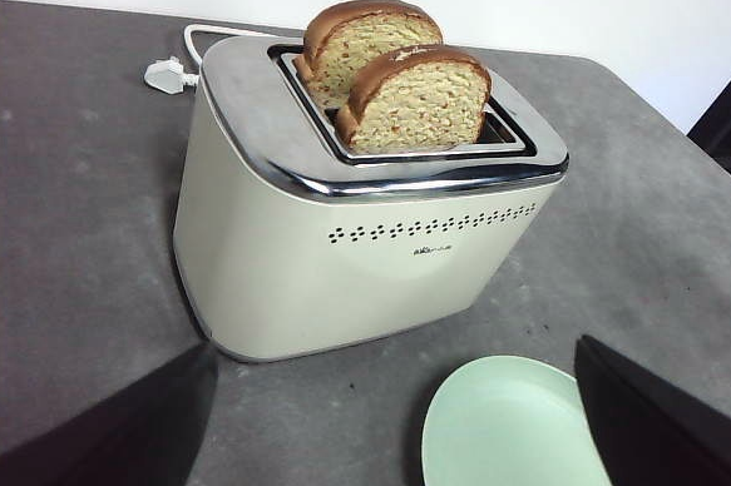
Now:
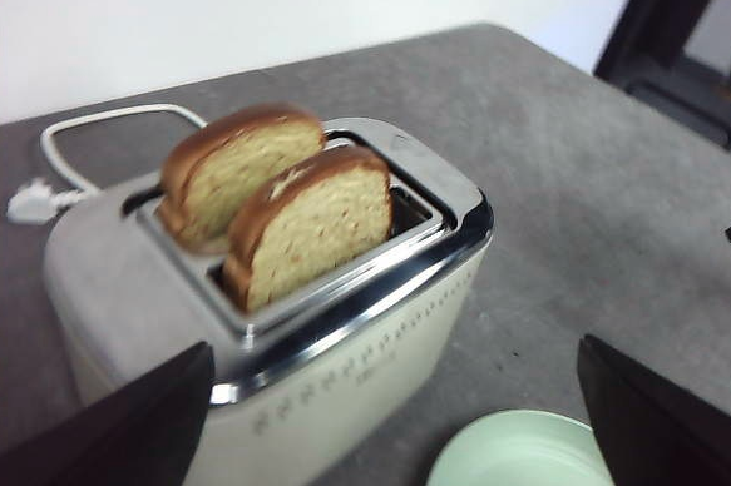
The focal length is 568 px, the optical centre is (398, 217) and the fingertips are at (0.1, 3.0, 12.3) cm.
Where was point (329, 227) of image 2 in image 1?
[429, 113]
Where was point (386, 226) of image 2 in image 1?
[473, 139]
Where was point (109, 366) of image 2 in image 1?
[241, 136]
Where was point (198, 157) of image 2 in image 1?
[342, 19]
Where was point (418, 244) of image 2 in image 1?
[498, 155]
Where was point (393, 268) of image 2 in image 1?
[471, 164]
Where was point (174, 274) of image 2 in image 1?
[300, 103]
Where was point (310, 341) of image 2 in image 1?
[393, 182]
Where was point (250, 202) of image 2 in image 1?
[376, 60]
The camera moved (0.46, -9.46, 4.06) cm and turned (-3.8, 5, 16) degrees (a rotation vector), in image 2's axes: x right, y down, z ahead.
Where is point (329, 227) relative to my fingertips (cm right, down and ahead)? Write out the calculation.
Match in image 1: (429, 113)
Lens distortion: small
Without the rotation = (429, 113) rotated by (3.8, -5, -16) degrees = (344, 76)
Parallax in y = 76 - 227 = -151 px
Pixels from centre = 76 - 217 = -141 px
Depth = (focal length × move down - pixels from centre × move ahead) / parallax = (568 × (-9.46) - (-141) × 4.06) / (-151) = (-5373.28 - (-572.46)) / (-151) = -4800.82 / (-151) = 31.8 cm
Right of the camera = (x - centre x) × depth / focal length = (329 - 398) × 31.8 / 568 = -3.9 cm
Down from the camera = (y - centre y) × depth / focal length = (227 - 217) × 31.8 / 568 = 0.6 cm
Offset = (right, down, depth) - fingertips = (-3.9, 0.6, 31.8) - (0.1, 3.0, 12.3) = (-4.0, -2.4, 19.5) cm
Between the fingers? no
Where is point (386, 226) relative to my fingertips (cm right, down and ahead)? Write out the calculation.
Match in image 1: (473, 139)
Lens distortion: small
Without the rotation = (473, 139) rotated by (3.8, -5, -16) degrees = (395, 90)
Parallax in y = 90 - 226 = -136 px
Pixels from centre = 90 - 217 = -127 px
Depth = (focal length × move down - pixels from centre × move ahead) / parallax = (568 × (-9.46) - (-127) × 4.06) / (-136) = (-5373.28 - (-515.62)) / (-136) = -4857.66 / (-136) = 35.7 cm
Right of the camera = (x - centre x) × depth / focal length = (386 - 398) × 35.7 / 568 = -0.8 cm
Down from the camera = (y - centre y) × depth / focal length = (226 - 217) × 35.7 / 568 = 0.6 cm
Offset = (right, down, depth) - fingertips = (-0.8, 0.6, 35.7) - (0.1, 3.0, 12.3) = (-0.9, -2.4, 23.4) cm
Between the fingers? no
